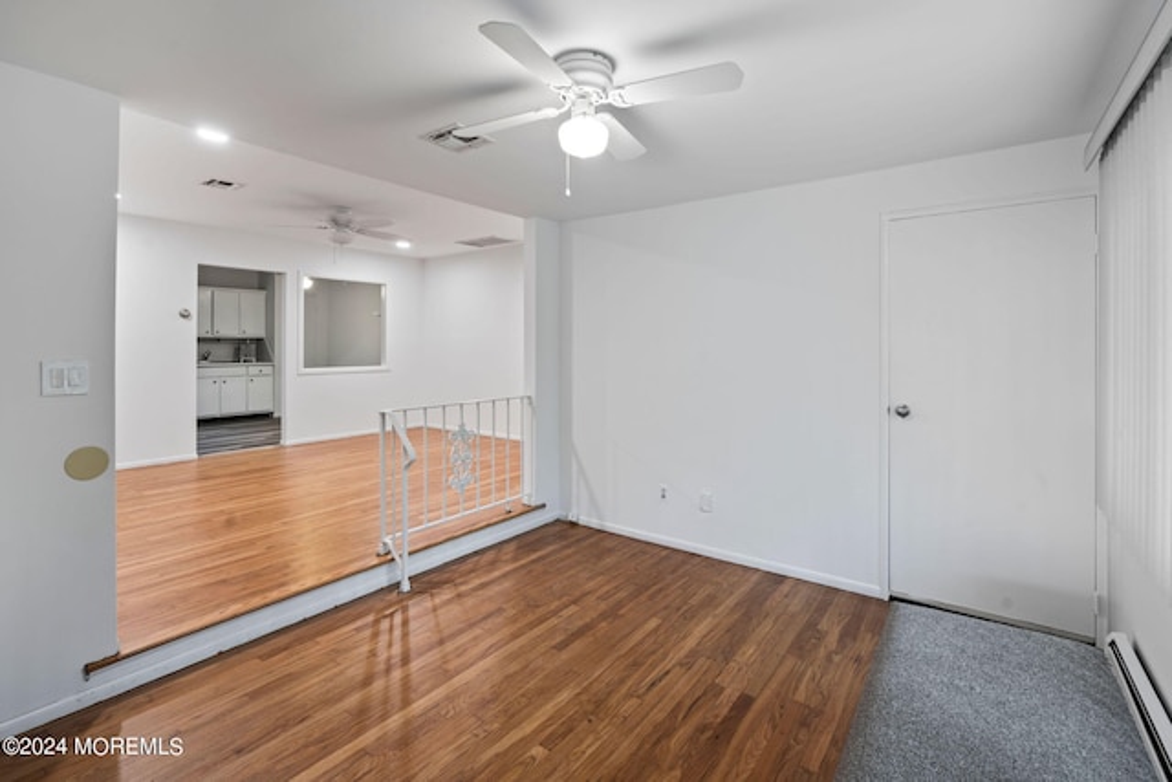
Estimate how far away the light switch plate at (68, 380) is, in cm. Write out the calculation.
Opposite edges: (40, 378), (89, 378)
True size ≈ 18.3 cm
Size in the image = 89 − 40 = 49 px
Focal length ≈ 560 px
Distance from the camera = focal length × true size / size in the image = 560 × 18.3 / 49 = 209.1 cm
